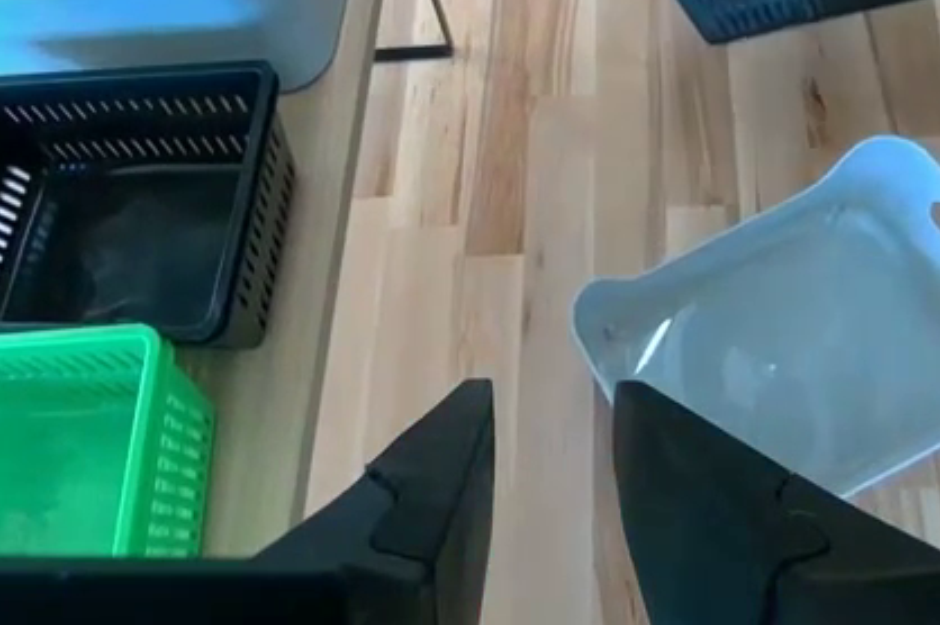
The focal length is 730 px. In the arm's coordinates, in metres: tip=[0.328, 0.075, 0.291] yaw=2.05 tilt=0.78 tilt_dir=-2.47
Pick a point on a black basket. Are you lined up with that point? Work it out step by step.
Black basket: pixel (93, 205)
Going straight down, the gripper lands at: (630, 554)
Error right in the image ≈ -0.244 m
Error up in the image ≈ 0.154 m
Image right, in the arm's axes = (cos(yaw), sin(yaw)) = (cos(2.05), sin(2.05)) = (-0.461, 0.887)
Image up, in the arm's axes = (-sin(yaw), cos(yaw)) = (-0.887, -0.461)
Move = error right × image right + error up × image up = -0.244 × (-0.461, 0.887) + 0.154 × (-0.887, -0.461) = (-0.024, -0.287) m
Target = tip + move = (0.328, 0.075) + (-0.024, -0.287) = (0.304, -0.212) m
Distance to move = √((-0.024)² + (-0.287)²) = 0.288 m
Lined up (within 0.02 m)? 0.288 ≥ 0.02, so no
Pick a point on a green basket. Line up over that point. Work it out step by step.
Green basket: pixel (12, 444)
Going straight down, the gripper lands at: (630, 554)
Error right in the image ≈ -0.249 m
Error up in the image ≈ 0.036 m
Image right, in the arm's axes = (cos(yaw), sin(yaw)) = (cos(2.05), sin(2.05)) = (-0.461, 0.887)
Image up, in the arm's axes = (-sin(yaw), cos(yaw)) = (-0.887, -0.461)
Move = error right × image right + error up × image up = -0.249 × (-0.461, 0.887) + 0.036 × (-0.887, -0.461) = (0.083, -0.237) m
Target = tip + move = (0.328, 0.075) + (0.083, -0.237) = (0.411, -0.162) m
Distance to move = √(0.083² + (-0.237)²) = 0.251 m
Lined up before the move (within 0.02 m)? 0.251 ≥ 0.02, so no
